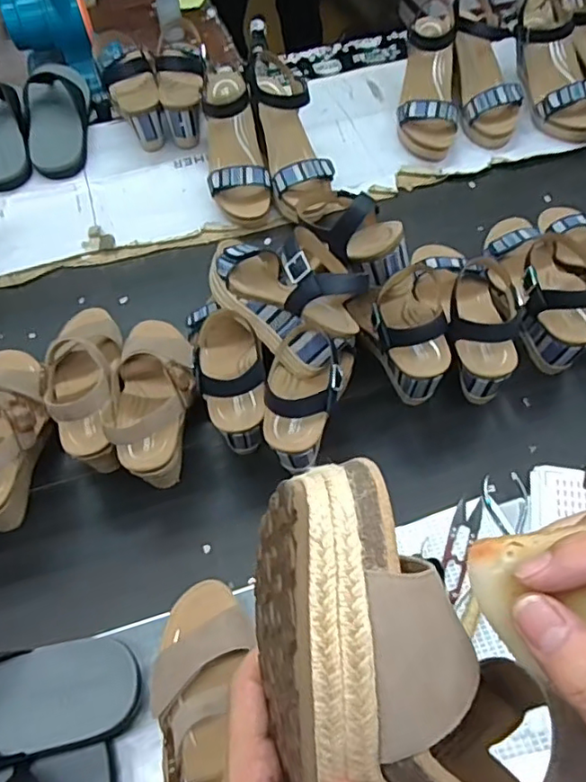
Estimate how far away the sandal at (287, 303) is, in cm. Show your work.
Opposite edges: (209, 286), (367, 286)
Real size ≈ 18.2 cm
Size in the image = 367 - 209 = 158 px
Focal length ≈ 590 px
Depth = focal length · real size / size in the image = 590 · 18.2 / 158 = 68.0 cm
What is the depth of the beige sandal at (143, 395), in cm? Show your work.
Opposite edges: (162, 320), (136, 476)
Real size ≈ 18.5 cm
Size in the image = √((162 - 136)² + (476 - 320)²) = 158 px
Depth = focal length · real size / size in the image = 590 · 18.5 / 158 = 69.1 cm
